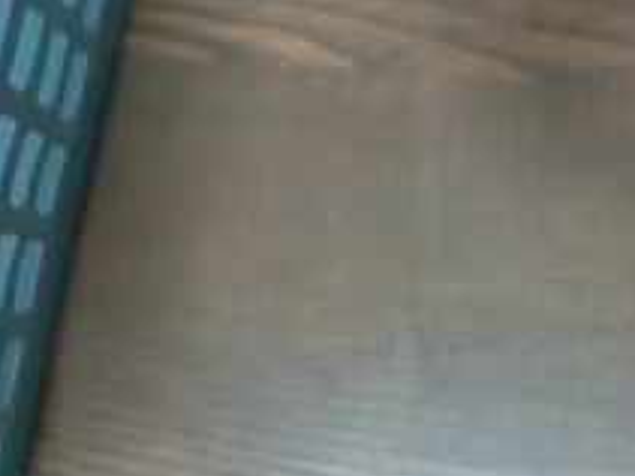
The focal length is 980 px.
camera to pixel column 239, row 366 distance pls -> 40.9 centimeters
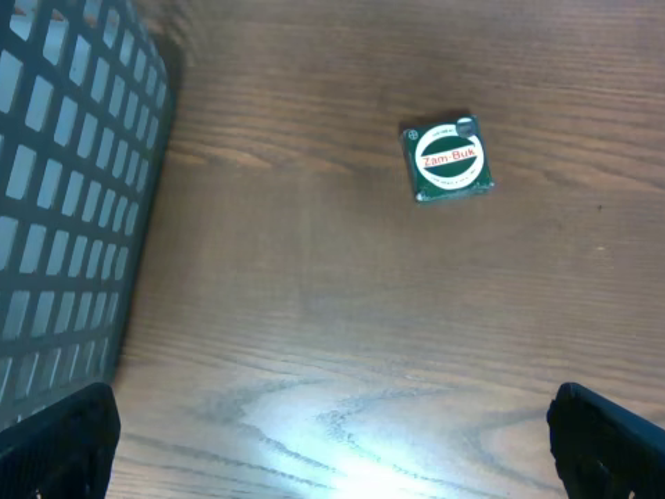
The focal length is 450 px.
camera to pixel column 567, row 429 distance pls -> 8.5 centimeters
